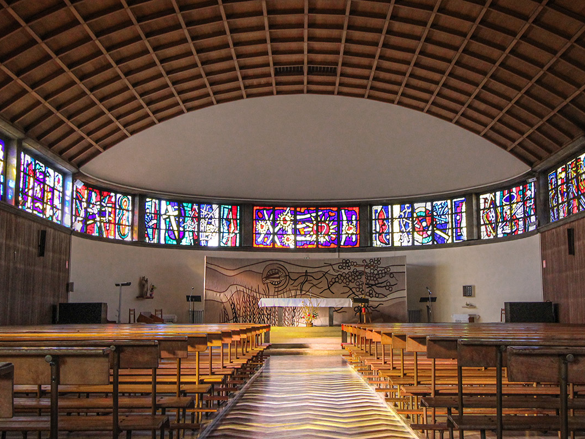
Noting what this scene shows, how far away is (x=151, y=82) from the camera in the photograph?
15788mm

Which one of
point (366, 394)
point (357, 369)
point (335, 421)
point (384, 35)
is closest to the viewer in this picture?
point (335, 421)

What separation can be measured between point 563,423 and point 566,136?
15047 mm

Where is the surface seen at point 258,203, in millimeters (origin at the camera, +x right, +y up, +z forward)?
(-1282, 613, 24018)

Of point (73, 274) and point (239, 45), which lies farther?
point (73, 274)

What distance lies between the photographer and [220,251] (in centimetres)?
2329

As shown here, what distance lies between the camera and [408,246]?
23.4 m

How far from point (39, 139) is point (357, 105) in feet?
29.5

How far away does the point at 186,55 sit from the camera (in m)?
15.1

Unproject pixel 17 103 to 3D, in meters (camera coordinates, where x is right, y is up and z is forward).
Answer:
(-6.22, 2.61, 14.44)

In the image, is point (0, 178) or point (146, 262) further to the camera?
point (146, 262)

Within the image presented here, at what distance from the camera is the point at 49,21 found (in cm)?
1224

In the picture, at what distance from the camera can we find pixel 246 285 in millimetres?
22491

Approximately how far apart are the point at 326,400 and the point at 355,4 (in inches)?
389

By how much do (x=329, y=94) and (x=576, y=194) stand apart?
723cm

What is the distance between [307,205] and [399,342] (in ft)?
62.4

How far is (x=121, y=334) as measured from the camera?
187 inches

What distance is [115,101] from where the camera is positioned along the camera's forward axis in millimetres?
16010

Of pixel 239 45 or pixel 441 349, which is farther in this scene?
pixel 239 45

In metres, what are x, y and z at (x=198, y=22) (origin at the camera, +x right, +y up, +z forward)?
(-2.05, 4.27, 13.81)

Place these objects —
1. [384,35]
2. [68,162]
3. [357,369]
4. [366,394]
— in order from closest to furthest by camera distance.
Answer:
[366,394], [357,369], [384,35], [68,162]

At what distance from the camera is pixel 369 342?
10539mm

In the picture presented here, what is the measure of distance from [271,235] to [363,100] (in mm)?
7289
